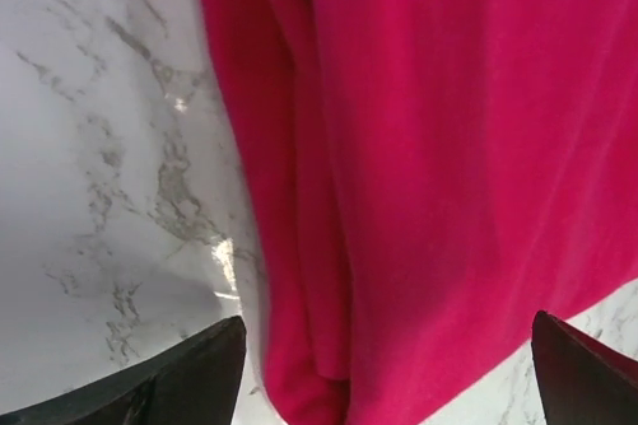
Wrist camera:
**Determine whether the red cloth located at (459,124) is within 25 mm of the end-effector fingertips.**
nope

